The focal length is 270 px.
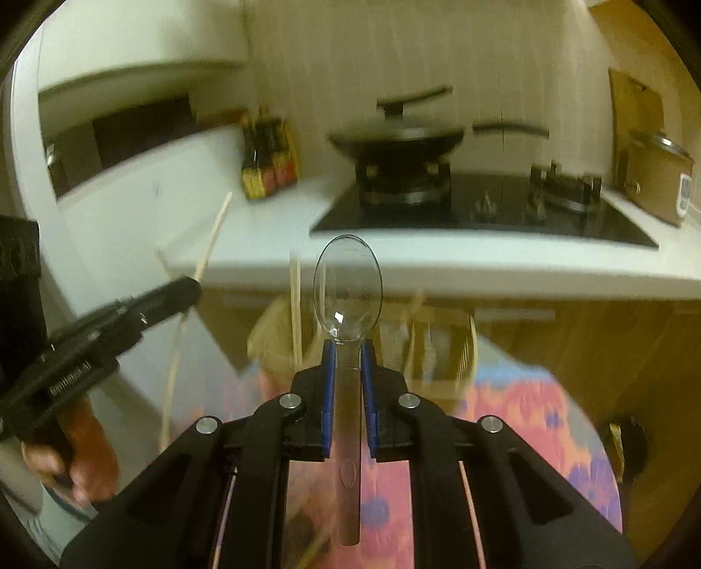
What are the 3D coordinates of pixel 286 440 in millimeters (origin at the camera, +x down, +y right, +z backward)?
(44, -18, -65)

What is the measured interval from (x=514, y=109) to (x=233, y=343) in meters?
1.09

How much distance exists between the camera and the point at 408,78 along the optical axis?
640 mm

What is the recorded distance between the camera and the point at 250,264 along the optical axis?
0.44m

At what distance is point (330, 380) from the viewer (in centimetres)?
9.1

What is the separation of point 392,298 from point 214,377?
57.8 centimetres

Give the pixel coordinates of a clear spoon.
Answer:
(348, 289)

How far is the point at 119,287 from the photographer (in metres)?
0.40

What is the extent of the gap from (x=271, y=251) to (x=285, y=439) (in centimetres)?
42.0

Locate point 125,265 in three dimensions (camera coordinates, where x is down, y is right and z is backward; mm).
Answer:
(-40, -465, -415)

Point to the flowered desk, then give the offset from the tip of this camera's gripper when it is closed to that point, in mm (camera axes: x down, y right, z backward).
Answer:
[547, 420], offset (129, 241, -101)

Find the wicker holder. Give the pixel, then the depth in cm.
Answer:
(443,350), 20.8 cm

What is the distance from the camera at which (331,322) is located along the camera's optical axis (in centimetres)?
12.1

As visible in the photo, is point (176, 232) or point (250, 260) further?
point (176, 232)

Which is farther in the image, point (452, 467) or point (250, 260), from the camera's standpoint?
point (250, 260)

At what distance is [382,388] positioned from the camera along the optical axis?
0.290 feet

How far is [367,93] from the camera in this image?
70.2 centimetres

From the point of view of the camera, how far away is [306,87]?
72.7 cm

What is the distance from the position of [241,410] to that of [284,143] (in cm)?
78.2

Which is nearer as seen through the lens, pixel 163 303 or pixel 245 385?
pixel 163 303
